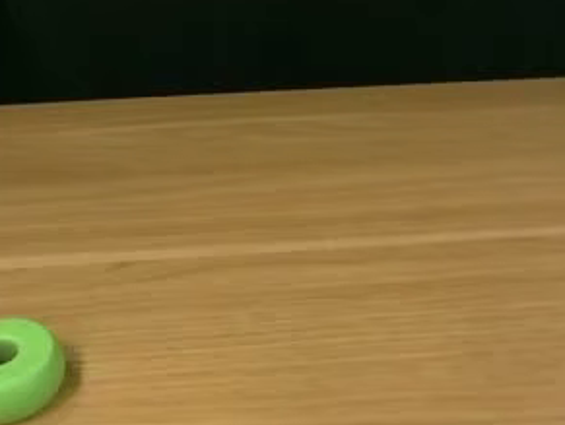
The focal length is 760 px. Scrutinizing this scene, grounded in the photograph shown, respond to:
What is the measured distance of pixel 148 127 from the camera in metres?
0.567

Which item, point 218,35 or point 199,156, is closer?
point 199,156

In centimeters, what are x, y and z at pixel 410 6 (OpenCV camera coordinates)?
(11.7, -19.1, 71.0)

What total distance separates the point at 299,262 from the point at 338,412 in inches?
4.31

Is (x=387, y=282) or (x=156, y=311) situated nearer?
(x=156, y=311)

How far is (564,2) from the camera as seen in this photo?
0.720 metres

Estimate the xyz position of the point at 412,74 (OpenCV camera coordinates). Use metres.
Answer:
(0.124, -0.134, 0.743)

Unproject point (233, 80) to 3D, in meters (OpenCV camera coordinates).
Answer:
(-0.048, -0.129, 0.731)

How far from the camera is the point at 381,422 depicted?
317mm

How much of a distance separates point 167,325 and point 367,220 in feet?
0.480

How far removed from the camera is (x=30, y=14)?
2.241 ft

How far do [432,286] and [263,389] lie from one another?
0.115 meters

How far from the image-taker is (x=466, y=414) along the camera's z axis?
32.3 centimetres

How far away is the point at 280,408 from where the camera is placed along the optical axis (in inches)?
12.69

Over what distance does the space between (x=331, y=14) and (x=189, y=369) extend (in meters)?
0.456

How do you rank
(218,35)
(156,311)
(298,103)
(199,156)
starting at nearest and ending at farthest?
(156,311)
(199,156)
(298,103)
(218,35)

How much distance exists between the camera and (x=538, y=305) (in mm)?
386

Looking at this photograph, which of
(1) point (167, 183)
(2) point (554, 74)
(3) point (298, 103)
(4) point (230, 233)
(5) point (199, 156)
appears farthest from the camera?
(2) point (554, 74)

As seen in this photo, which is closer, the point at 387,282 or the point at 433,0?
the point at 387,282

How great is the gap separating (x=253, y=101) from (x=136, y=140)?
0.111 m

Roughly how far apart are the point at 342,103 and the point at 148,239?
237 millimetres

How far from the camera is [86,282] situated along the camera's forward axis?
0.395 meters

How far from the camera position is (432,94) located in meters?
0.623
